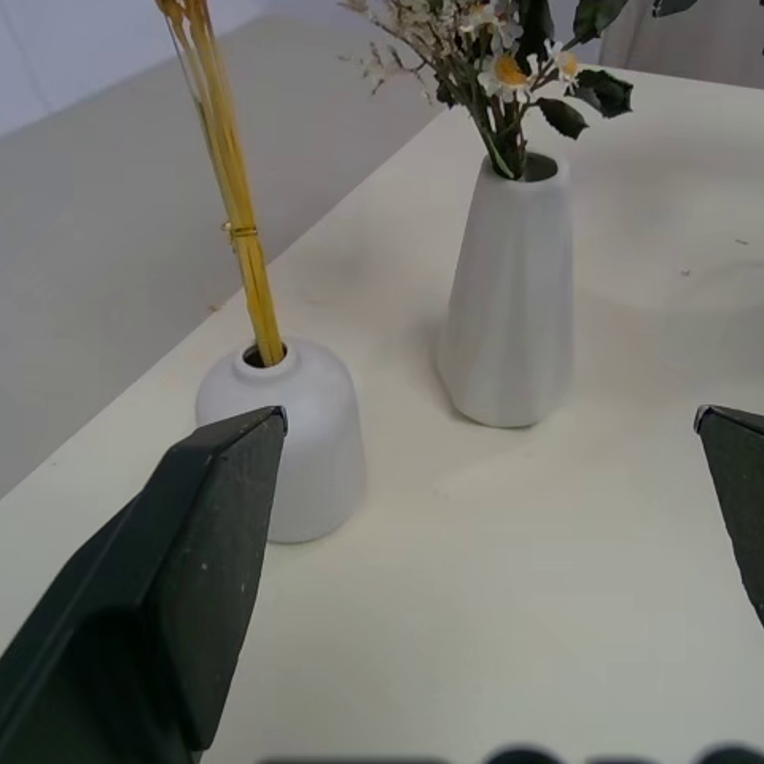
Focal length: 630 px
gripper opening for the tall vase at <505, 354>: 5.9 centimeters
the tall vase at <505, 354> z distance from camera: 31.6 centimeters
